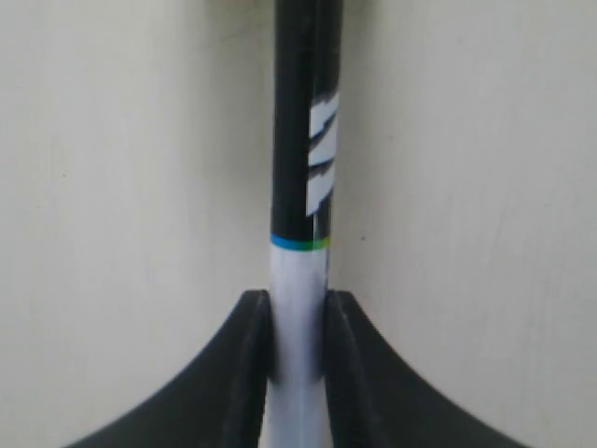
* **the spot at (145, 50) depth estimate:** 16.2 centimeters
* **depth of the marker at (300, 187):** 9.7 centimeters
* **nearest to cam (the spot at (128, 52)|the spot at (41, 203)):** the spot at (128, 52)
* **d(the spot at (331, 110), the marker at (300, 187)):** 1.7 centimeters
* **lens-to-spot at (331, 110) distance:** 9.5 centimeters
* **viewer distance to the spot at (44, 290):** 20.9 centimeters
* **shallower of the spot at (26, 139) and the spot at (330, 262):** the spot at (330, 262)
